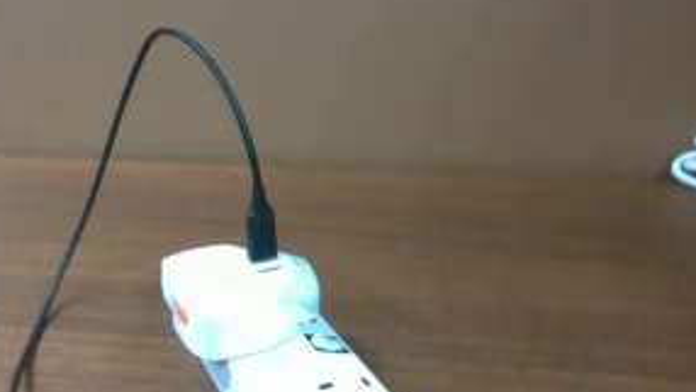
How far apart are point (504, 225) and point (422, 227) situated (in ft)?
0.193

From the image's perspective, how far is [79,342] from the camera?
0.414m

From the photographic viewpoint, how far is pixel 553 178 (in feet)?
2.168

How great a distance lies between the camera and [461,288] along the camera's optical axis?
19.63 inches

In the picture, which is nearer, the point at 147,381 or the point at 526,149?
the point at 147,381

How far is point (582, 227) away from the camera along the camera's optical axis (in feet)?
1.928

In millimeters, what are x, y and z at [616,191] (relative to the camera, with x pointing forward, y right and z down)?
(644, 204, -4)

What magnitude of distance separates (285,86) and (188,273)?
27.3cm

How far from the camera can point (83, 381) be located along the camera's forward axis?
1.265 feet

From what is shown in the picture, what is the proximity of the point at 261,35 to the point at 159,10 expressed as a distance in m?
0.081

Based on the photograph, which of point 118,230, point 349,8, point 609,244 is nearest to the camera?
point 118,230

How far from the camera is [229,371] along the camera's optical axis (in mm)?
369

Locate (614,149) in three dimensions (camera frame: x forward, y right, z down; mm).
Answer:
(674, 211, -38)

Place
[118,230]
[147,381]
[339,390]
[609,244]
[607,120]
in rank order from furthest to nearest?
[607,120]
[609,244]
[118,230]
[147,381]
[339,390]

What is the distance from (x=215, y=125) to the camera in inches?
25.07

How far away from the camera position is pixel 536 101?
2.131ft

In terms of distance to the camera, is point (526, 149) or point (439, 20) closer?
point (439, 20)

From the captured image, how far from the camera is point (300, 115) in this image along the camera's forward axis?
2.097 feet

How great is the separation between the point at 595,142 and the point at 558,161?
0.031 metres

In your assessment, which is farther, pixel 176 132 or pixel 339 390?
pixel 176 132

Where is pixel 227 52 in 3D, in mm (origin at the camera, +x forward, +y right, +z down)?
(611, -95, -112)

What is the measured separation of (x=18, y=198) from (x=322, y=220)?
22.6 cm

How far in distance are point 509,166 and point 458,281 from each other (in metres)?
0.194
